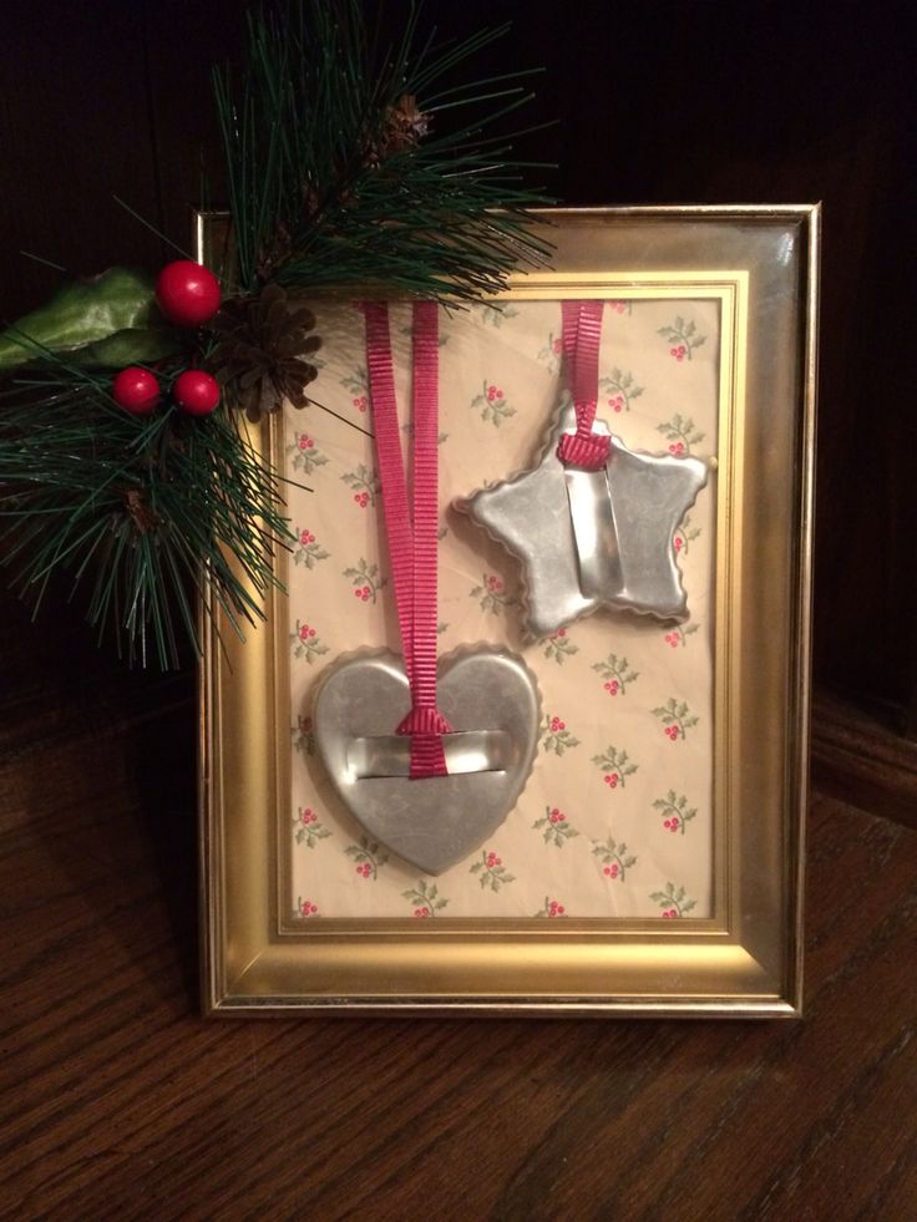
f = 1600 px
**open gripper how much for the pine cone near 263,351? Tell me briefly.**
roughly 1.1 inches

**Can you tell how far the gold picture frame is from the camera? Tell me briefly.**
The gold picture frame sits about 18.0 inches away.

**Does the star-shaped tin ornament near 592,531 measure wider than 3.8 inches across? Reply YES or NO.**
NO

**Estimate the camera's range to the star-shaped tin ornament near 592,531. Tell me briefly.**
17.6 inches, roughly.

